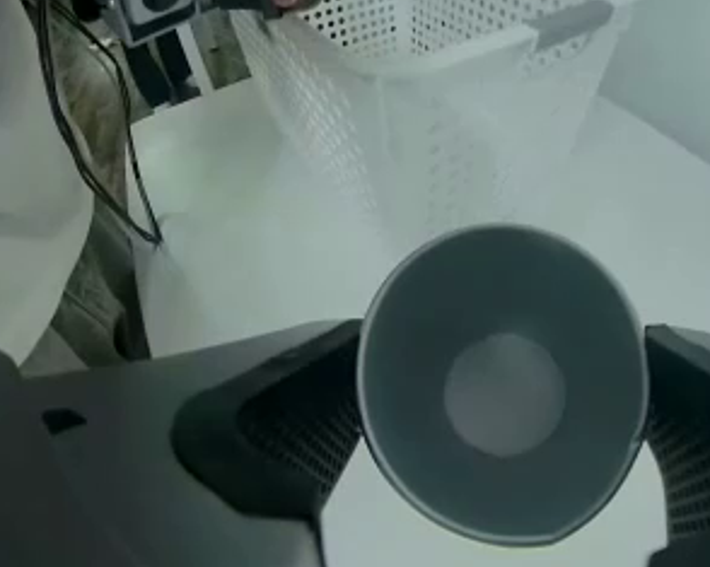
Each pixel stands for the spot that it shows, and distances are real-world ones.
(1) Checking: how far is the point at [660, 300] from the point at [708, 30]? Answer in a sentence.
Solution: I'd say 16.2 inches.
(2) Which one is closer up, the point at [684, 232] or the cup located at [505, 380]? Answer in a sentence.
Solution: The cup located at [505, 380] is nearer the lens.
(3) I wonder if the point at [617, 302] is further away from the camera than the point at [469, 8]. True or false?
Solution: false
(4) Distance from the point at [469, 8] to the cup located at [505, 380]? Tell me briefly.
Solution: 16.0 inches
